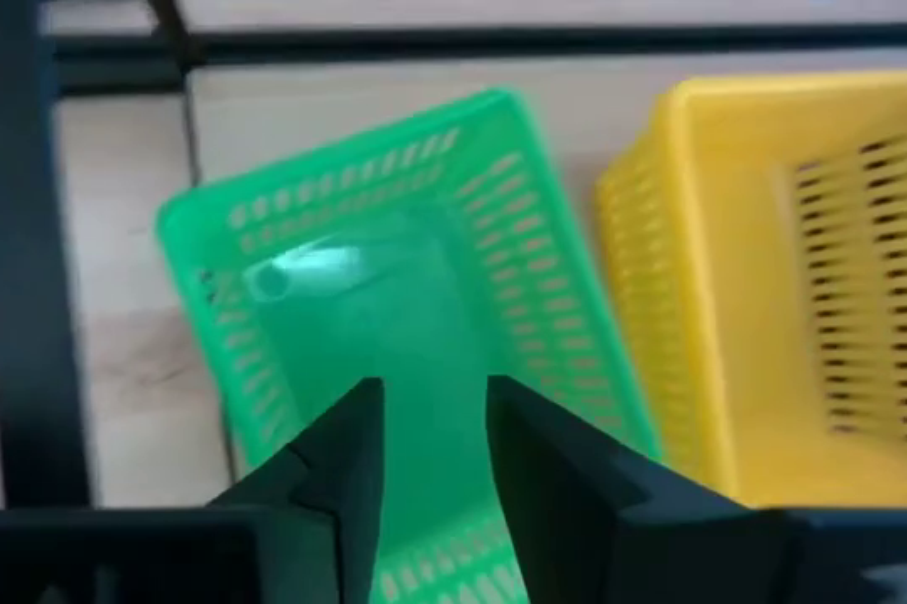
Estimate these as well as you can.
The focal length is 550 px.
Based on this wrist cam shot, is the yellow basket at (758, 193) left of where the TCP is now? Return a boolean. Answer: False
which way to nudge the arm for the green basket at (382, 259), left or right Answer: left
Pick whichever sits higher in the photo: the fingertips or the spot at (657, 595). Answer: The fingertips
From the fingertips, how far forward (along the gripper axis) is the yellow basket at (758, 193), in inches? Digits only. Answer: 5.9
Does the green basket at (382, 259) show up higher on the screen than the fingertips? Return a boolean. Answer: True
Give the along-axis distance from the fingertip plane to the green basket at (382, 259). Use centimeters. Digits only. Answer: 11.5
